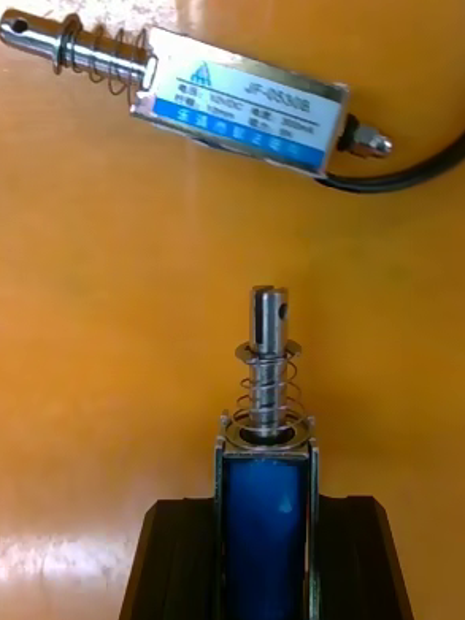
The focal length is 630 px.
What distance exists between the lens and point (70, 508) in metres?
0.129

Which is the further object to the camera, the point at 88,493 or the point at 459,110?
the point at 88,493

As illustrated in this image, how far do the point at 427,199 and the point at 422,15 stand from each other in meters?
0.031

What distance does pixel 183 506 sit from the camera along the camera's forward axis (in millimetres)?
104

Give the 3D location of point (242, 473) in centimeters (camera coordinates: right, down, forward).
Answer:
(0.2, 2.5, 10.0)

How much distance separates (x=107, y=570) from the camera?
0.435 ft

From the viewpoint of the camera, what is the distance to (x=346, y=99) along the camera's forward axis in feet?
0.282

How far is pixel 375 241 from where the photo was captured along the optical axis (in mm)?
107

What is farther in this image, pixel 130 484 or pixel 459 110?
pixel 130 484

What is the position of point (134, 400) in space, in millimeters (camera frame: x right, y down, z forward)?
(-18, 16, 120)

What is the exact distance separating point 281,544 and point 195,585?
17mm

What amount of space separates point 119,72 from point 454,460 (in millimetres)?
92

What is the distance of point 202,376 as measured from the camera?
0.118 meters

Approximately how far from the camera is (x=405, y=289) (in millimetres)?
110

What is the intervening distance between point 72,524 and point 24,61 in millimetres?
87

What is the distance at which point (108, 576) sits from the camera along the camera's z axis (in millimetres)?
133

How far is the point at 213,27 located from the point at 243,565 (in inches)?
3.33

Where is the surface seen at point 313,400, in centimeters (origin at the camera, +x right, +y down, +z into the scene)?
(1.5, 1.6, 11.8)

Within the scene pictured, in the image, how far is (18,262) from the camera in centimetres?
11.2

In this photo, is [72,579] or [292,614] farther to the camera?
[72,579]

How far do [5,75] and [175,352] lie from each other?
56mm
